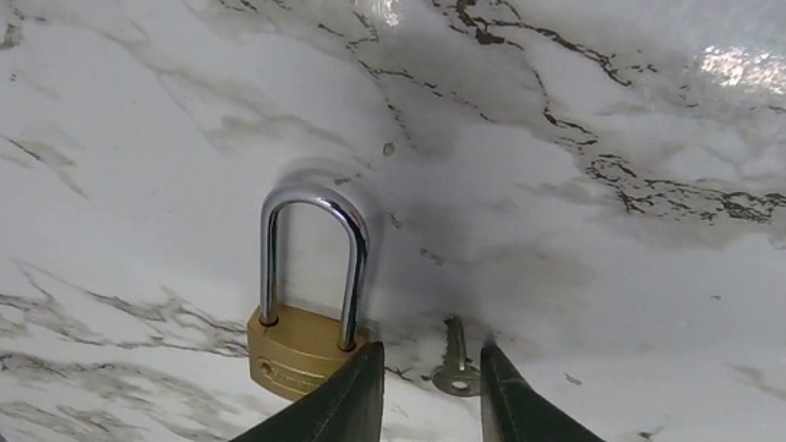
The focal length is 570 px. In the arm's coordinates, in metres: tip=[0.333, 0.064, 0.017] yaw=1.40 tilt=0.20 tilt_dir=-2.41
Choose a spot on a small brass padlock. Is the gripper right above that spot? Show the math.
Small brass padlock: at (296, 347)
Going straight down, the gripper lands at: (434, 346)
Error right in the image ≈ -0.033 m
Error up in the image ≈ 0.005 m
Image right, in the arm's axes = (cos(yaw), sin(yaw)) = (cos(1.40), sin(1.40)) = (0.170, 0.985)
Image up, in the arm's axes = (-sin(yaw), cos(yaw)) = (-0.985, 0.170)
Move = error right × image right + error up × image up = -0.033 × (0.170, 0.985) + 0.005 × (-0.985, 0.170) = (-0.011, -0.032) m
Target = tip + move = (0.333, 0.064) + (-0.011, -0.032) = (0.322, 0.032) m
Length of the move = √((-0.011)² + (-0.032)²) = 0.034 m
Lined up (within 0.02 m)? 0.034 ≥ 0.02, so no
